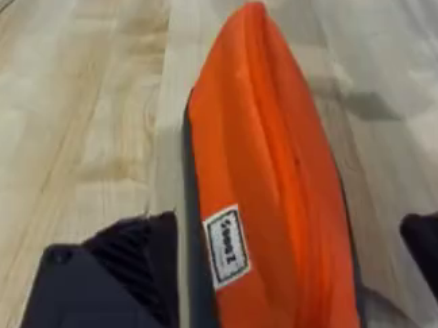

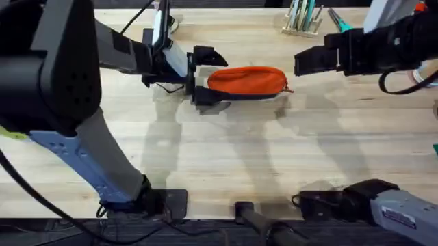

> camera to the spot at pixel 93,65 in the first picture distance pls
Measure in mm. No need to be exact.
397 millimetres
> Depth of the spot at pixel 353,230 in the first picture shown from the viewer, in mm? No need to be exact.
287 millimetres
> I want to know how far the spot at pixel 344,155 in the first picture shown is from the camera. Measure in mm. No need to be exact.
332 millimetres
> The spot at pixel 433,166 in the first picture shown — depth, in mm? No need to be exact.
328 millimetres
